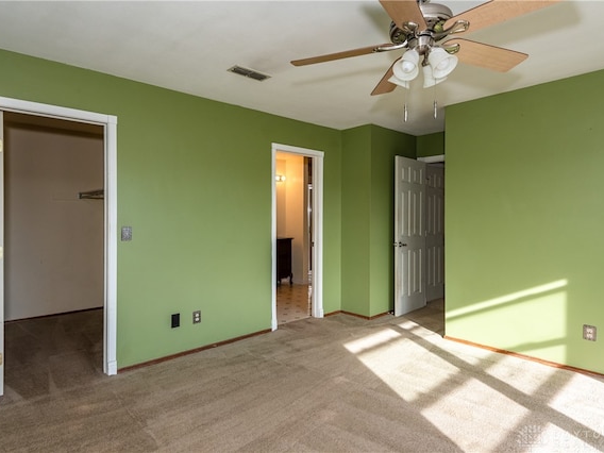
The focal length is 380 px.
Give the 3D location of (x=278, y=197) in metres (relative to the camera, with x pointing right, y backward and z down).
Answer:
(-0.47, -7.37, -0.57)

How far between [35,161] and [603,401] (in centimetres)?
619

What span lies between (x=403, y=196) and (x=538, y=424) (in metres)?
2.88

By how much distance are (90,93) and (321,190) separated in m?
2.70

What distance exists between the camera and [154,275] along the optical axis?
3.27m

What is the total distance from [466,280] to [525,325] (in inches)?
25.1

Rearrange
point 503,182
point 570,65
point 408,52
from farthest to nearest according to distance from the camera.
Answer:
point 503,182 > point 570,65 > point 408,52

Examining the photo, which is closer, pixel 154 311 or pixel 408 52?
pixel 408 52

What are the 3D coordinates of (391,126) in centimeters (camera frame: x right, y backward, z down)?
(111, -475, -125)

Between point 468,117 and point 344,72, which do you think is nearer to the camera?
point 344,72

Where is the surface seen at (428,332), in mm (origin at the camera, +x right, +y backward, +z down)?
(1362, -4145, 1145)

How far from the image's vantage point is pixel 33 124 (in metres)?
4.70

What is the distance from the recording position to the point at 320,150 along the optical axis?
4.72 metres

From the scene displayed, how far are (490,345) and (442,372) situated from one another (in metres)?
0.83

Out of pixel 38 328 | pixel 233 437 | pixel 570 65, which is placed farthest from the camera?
pixel 38 328

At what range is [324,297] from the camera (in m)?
4.79

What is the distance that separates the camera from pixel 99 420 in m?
2.36

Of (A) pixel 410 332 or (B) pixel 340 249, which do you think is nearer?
(A) pixel 410 332

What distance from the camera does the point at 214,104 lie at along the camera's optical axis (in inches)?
144

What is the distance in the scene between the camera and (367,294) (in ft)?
15.3

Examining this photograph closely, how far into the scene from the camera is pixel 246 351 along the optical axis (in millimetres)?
3568

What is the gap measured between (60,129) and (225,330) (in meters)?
3.47

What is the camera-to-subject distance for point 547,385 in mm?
2879
